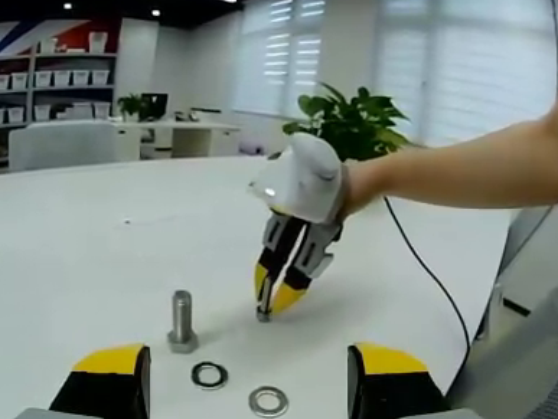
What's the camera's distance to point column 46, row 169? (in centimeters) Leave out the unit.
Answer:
82.9
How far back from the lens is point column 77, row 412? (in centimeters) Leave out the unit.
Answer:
5.5
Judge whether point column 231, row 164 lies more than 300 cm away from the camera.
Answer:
no
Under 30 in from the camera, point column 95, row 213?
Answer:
yes
